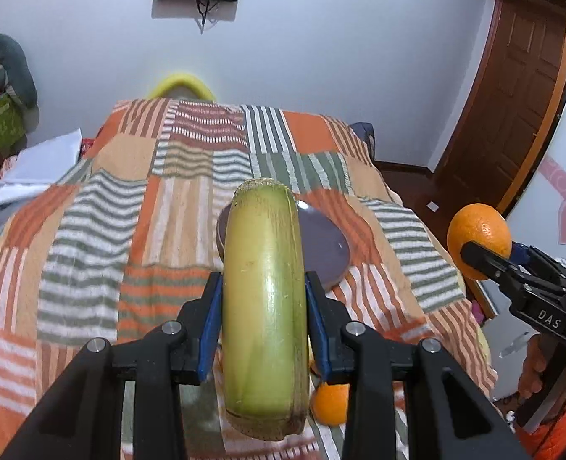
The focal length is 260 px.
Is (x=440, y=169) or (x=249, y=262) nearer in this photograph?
(x=249, y=262)

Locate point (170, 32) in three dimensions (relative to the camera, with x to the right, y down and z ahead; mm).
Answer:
(-524, -939, 877)

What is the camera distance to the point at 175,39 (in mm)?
915

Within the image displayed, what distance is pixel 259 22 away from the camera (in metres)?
0.971

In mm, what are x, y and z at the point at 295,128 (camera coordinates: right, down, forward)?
(34, -252, 611)

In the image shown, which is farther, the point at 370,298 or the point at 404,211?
the point at 404,211

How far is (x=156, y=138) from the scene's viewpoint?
0.454 m

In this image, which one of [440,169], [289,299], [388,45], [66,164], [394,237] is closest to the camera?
[289,299]

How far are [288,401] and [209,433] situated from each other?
164mm

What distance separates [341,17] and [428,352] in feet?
5.090

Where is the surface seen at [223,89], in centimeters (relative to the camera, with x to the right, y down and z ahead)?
(-30.5, -74.0, 119.5)

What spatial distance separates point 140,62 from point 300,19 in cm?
84.8

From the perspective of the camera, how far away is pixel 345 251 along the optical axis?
0.377 metres

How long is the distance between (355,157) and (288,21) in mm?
964

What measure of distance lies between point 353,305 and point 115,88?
1407mm

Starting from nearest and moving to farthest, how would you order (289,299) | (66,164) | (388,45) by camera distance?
(289,299)
(66,164)
(388,45)

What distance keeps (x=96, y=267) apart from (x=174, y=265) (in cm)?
10.1

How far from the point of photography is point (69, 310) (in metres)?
0.209

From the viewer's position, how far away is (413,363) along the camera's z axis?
68mm

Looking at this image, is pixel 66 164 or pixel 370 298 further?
pixel 66 164

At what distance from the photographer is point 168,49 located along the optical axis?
3.082 feet

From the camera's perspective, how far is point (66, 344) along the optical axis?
0.626 ft

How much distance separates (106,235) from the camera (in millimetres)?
284
